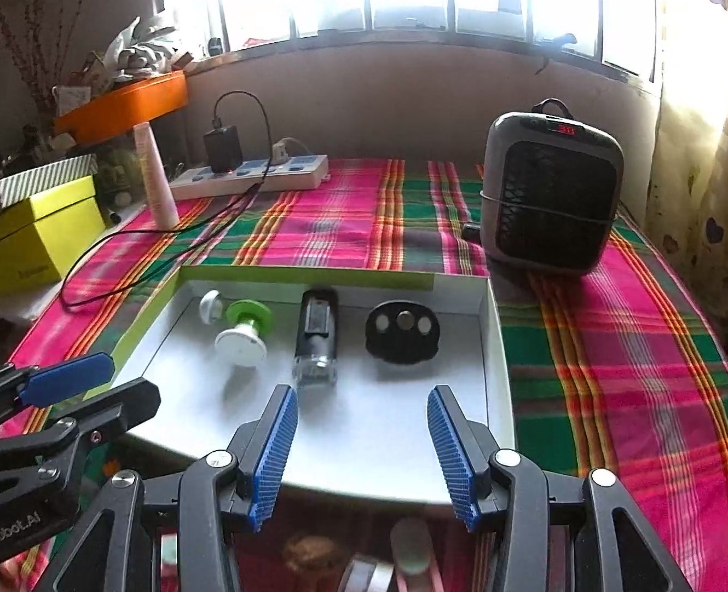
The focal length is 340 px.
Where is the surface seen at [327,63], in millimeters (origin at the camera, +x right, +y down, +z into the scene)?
(-62, -404, 482)

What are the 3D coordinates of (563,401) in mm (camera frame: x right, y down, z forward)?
(125, 65, 177)

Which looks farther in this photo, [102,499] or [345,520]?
[345,520]

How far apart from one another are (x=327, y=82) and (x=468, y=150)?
27.4 cm

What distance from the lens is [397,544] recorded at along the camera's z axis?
11.2 centimetres

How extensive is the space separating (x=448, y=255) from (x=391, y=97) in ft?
1.203

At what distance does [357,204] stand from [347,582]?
36.4 cm

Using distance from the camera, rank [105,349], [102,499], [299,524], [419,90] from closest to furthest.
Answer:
[102,499] < [299,524] < [105,349] < [419,90]

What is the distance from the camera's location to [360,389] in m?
0.196

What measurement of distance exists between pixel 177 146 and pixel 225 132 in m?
0.240

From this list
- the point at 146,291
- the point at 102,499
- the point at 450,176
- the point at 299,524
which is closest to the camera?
the point at 102,499

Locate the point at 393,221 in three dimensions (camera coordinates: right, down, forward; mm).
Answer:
(31, -79, 349)

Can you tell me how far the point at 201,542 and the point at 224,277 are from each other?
22.6 cm

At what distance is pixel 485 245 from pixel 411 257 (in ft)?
0.219

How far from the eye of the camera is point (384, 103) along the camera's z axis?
0.511 m

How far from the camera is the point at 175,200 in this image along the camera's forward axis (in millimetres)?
461

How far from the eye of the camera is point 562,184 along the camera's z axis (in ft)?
0.699

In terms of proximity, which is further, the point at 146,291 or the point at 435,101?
the point at 435,101

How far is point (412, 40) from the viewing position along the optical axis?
43.9cm

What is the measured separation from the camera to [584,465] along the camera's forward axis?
14.3 cm

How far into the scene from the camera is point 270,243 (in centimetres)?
32.5

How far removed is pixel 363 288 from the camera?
23.5cm

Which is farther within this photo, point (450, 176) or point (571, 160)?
point (450, 176)
